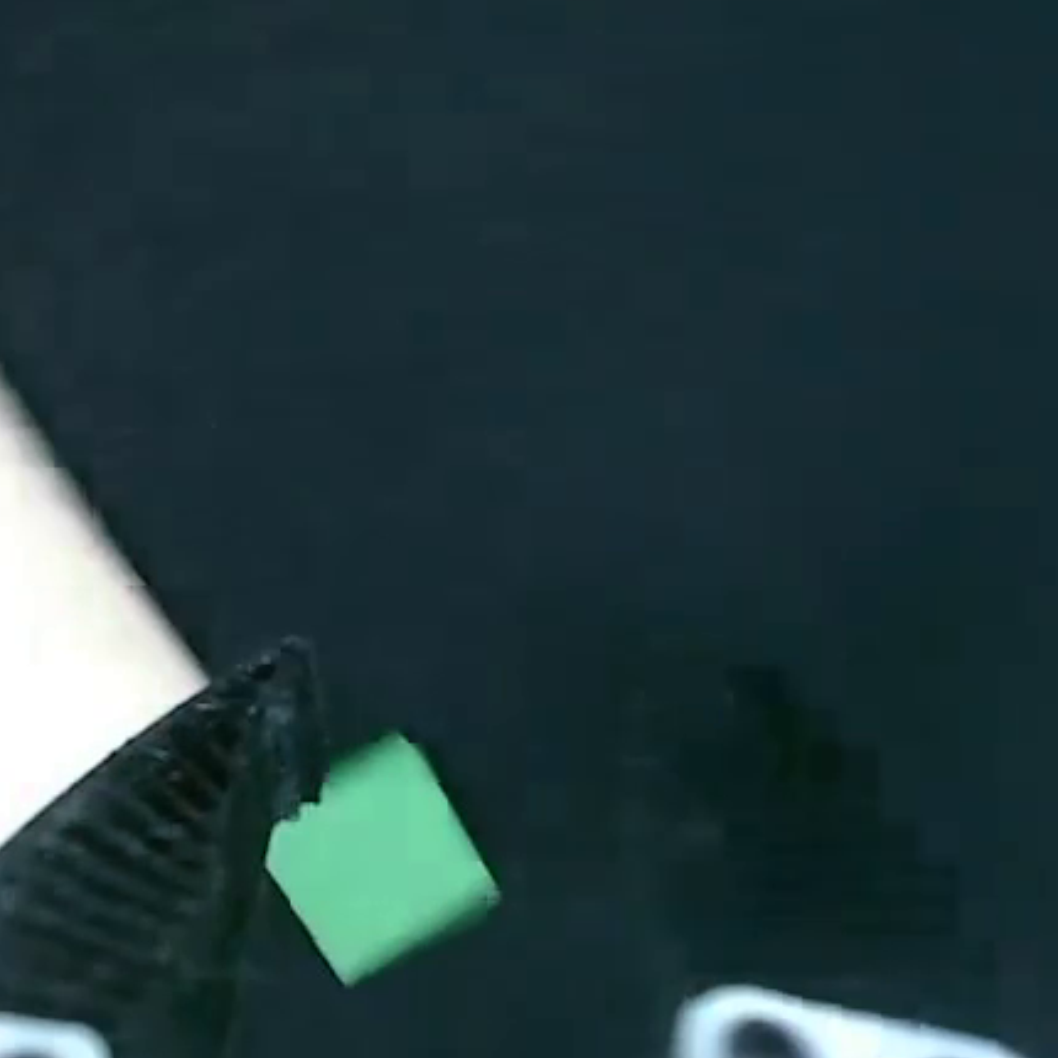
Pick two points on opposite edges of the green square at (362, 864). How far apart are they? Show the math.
Actual span ≈ 3.7 cm
Edge pixels: (291, 905), (454, 813)
Span in pixels = sqrt((454 - 291)^2 + (905 - 813)^2) = 187 px
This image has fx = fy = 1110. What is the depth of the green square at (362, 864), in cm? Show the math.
Depth = focal length * actual span / span in pixels = 1110 * 3.7 / 187 = 22.0 cm
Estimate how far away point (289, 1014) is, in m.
0.233
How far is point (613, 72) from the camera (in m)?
0.218
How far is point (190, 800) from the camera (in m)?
0.103
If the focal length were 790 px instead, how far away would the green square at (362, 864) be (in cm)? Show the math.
Depth = focal length * actual span / span in pixels = 790 * 3.7 / 187 = 15.6 cm
